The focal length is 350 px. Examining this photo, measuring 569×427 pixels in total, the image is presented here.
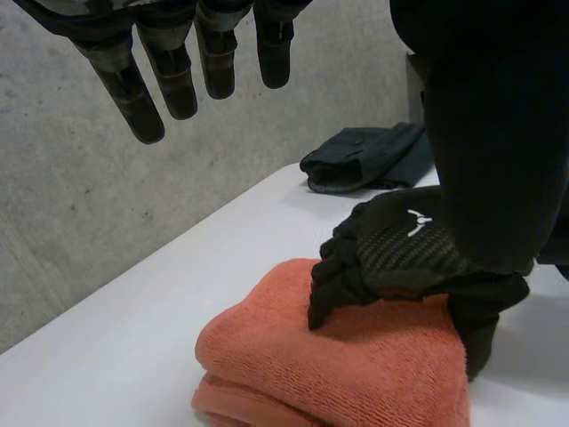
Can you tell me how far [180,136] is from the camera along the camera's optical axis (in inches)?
30.30

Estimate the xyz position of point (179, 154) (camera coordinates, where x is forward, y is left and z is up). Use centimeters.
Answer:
(76.9, 23.4, 13.7)

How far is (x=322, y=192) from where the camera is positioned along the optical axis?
0.69 meters

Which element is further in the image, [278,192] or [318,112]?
[318,112]

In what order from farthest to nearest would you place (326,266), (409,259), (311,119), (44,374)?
(311,119) > (44,374) > (326,266) > (409,259)

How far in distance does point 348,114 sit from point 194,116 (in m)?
0.65

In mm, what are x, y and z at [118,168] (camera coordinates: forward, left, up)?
(674, 323, 93)

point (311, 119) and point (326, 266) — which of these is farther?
point (311, 119)

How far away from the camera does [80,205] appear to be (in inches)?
24.68

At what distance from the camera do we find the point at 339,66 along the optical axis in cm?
120.7

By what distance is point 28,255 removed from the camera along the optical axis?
0.57 metres

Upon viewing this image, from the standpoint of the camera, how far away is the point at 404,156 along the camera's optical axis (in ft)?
1.98

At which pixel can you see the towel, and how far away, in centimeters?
(369, 156), 58.5 centimeters

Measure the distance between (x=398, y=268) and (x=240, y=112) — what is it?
760mm

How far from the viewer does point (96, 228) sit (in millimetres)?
648

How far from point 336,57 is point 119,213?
35.37 inches

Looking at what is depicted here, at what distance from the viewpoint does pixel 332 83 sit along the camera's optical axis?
1183mm

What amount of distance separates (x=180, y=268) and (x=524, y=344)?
494 mm
